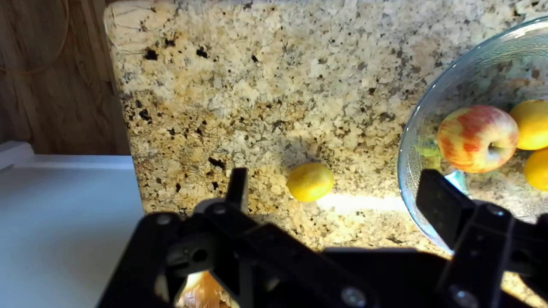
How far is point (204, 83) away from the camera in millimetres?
467

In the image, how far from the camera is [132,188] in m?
1.344

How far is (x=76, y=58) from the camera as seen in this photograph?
1498 millimetres

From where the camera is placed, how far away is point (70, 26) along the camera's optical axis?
1.441 metres

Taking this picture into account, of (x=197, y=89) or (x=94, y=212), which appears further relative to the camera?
(x=94, y=212)

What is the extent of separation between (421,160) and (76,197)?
1.339 meters

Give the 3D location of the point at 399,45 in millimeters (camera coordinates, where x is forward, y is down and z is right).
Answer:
(408, -143, 160)

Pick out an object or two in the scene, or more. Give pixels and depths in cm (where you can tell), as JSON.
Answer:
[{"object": "clear glass bowl", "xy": [405, 158]}, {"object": "apple", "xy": [478, 139], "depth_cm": 35.4}]

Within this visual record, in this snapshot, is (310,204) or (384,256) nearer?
(384,256)

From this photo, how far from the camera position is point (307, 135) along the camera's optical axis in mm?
473

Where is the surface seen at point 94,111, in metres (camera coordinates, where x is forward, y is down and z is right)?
(1.596, -0.221, -0.922)

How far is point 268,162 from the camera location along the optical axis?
1.640ft

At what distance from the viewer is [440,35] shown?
1.305 feet

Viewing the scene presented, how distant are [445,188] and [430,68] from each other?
331 millimetres

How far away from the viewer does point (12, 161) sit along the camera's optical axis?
1.611 metres

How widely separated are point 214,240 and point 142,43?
17.02 inches

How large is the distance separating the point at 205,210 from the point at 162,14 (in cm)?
41.2

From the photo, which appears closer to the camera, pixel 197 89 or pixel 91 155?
pixel 197 89
